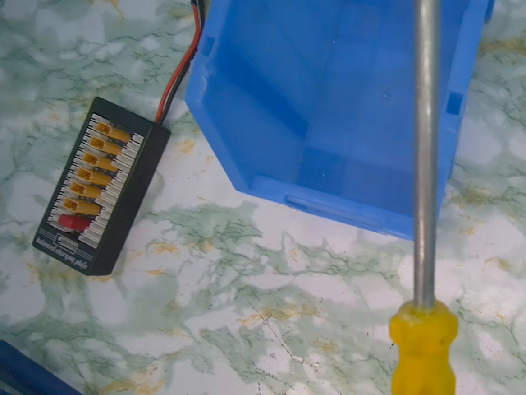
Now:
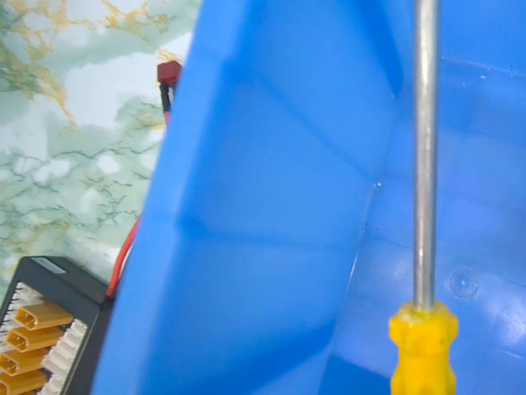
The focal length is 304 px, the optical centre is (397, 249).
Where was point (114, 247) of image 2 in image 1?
[156, 97]
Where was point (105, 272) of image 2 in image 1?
[150, 113]
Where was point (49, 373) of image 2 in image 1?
[117, 170]
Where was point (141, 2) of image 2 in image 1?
out of view
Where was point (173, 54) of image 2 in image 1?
out of view
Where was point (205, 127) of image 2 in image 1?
out of view
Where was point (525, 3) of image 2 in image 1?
out of view
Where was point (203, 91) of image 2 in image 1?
out of view
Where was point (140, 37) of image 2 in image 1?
out of view
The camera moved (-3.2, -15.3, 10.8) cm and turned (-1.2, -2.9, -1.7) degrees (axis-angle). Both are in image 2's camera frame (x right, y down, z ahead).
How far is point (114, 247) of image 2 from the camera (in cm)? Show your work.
Match in image 1: (156, 97)
Lens distortion: small, but non-square pixels can throw off triangulation
Estimated depth ≈ 20.2 cm
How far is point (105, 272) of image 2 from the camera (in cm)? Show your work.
Match in image 1: (150, 113)
Lens distortion: small, but non-square pixels can throw off triangulation
Estimated depth ≈ 20.2 cm
